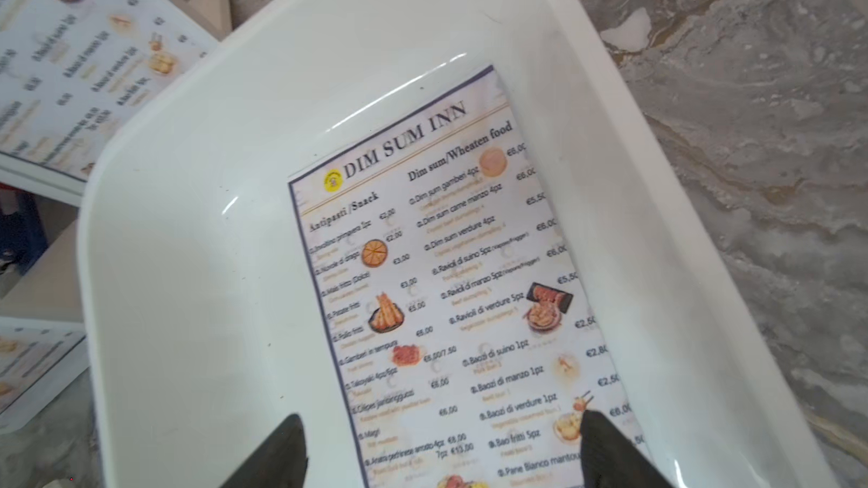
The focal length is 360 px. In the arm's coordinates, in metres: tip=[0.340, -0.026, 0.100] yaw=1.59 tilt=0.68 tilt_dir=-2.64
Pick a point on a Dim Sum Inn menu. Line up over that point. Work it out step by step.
Dim Sum Inn menu: pixel (472, 360)
Going straight down, the gripper lands at: (511, 364)
Gap right in the image ≈ -0.019 m
Gap up in the image ≈ 0.000 m
Image right, in the arm's axes = (cos(yaw), sin(yaw)) = (cos(1.59), sin(1.59)) = (-0.019, 1.000)
Image up, in the arm's axes = (-sin(yaw), cos(yaw)) = (-1.000, -0.019)
Move = gap right * image right + gap up * image up = -0.019 * (-0.019, 1.000) + 0.000 * (-1.000, -0.019) = (0.000, -0.019) m
New position = tip + move = (0.340, -0.026) + (0.000, -0.019) = (0.340, -0.045) m
Length of the move = sqrt(0.000^2 + (-0.019)^2) = 0.019 m
Lined up before moving (within 0.02 m)? 0.019 < 0.02, so yes
